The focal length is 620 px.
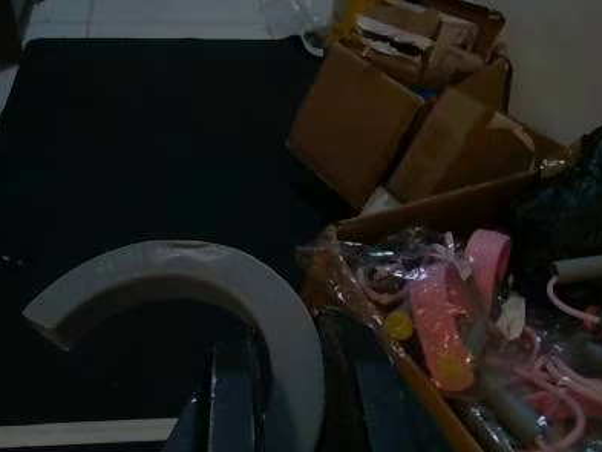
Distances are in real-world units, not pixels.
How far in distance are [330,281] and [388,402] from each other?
655mm

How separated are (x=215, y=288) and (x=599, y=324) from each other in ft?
2.256

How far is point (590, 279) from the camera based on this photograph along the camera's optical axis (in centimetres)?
74.0

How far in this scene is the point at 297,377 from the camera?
87 millimetres

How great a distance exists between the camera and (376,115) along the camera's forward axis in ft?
3.790

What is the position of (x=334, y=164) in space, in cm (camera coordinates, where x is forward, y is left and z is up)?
(122.5, -6.2, 11.8)

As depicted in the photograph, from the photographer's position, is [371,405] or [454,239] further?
[454,239]

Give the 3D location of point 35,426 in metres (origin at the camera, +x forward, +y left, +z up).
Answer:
(0.877, 0.390, -0.295)

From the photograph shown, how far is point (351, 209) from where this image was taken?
4.285 ft

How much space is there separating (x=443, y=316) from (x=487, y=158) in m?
0.466

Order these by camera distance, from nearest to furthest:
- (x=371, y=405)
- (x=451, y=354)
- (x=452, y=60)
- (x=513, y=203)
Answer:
(x=371, y=405) < (x=451, y=354) < (x=513, y=203) < (x=452, y=60)

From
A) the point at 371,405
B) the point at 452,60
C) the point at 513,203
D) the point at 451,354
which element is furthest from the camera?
the point at 452,60

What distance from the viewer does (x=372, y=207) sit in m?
1.168

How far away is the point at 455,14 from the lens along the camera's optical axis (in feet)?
3.997

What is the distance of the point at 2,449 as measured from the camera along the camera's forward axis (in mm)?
844

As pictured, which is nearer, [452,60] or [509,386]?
[509,386]

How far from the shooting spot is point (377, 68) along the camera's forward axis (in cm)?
116.8

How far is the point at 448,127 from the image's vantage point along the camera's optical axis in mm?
1061

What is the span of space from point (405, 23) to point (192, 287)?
1.147 metres

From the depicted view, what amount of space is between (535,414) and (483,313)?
116 mm

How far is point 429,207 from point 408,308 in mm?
202

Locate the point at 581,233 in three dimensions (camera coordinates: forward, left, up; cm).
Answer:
(77.6, -33.0, -1.0)

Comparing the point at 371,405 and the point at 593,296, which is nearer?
the point at 371,405
